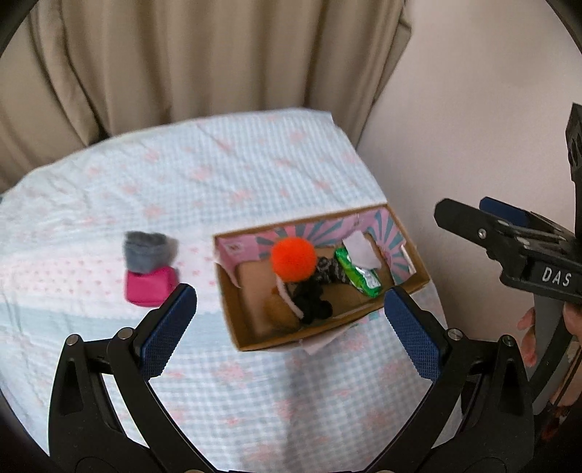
range to the surface at (257, 193) ... 50.0 cm.
the surface at (402, 325) camera distance ... 8.7 cm.
the surface at (412, 180) depth (from camera) ... 63.2 cm.
straight-line distance the surface at (377, 270) to the surface at (402, 325) ... 35.2 cm.
